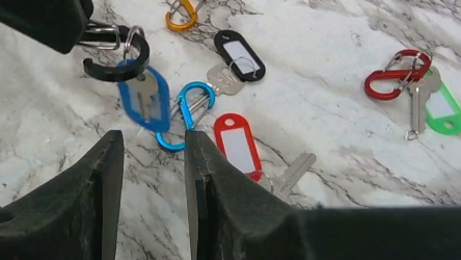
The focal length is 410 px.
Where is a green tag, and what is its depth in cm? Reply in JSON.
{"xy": [445, 117], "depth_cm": 25.0}
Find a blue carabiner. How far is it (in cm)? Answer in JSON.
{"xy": [183, 106], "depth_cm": 25.7}
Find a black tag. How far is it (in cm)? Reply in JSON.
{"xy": [238, 54], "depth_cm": 28.2}
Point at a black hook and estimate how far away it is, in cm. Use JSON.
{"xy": [106, 74], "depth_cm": 12.1}
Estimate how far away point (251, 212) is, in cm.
7.5
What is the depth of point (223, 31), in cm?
29.5
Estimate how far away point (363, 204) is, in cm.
22.3
